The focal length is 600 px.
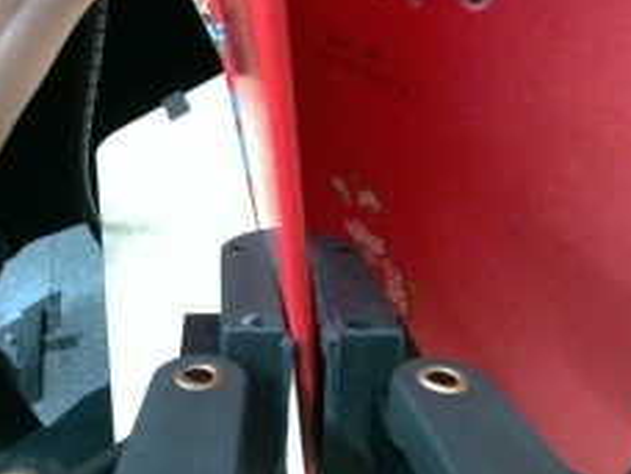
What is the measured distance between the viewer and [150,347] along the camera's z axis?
1.079 feet

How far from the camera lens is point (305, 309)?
0.080 m

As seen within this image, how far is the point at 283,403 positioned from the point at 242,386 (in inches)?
0.51

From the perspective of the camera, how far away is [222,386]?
0.067 meters

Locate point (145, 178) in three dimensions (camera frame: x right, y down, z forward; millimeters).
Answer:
(-135, -46, 462)

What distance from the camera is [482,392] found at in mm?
69

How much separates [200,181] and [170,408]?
14.96 inches

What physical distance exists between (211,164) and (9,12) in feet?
0.598

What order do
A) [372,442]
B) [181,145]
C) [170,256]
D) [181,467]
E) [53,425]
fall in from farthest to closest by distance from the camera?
1. [181,145]
2. [53,425]
3. [170,256]
4. [372,442]
5. [181,467]

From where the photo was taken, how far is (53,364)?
1308 millimetres

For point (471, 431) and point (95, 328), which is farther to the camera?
point (95, 328)

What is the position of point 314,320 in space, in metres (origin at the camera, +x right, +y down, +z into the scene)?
(0.000, 0.011, 0.082)

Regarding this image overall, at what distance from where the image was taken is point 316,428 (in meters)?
0.083

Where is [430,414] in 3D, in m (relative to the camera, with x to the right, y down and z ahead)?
(0.011, 0.018, 0.064)

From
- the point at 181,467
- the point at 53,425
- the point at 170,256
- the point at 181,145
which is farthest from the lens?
the point at 181,145

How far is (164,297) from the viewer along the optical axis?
35.6 cm

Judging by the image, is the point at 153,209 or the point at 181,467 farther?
the point at 153,209

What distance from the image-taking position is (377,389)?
0.076 meters

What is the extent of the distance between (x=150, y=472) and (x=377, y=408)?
0.031 m

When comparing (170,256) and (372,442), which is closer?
(372,442)

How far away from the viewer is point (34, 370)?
1.273 meters

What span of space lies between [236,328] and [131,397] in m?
0.257

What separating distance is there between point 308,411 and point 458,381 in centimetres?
2.2
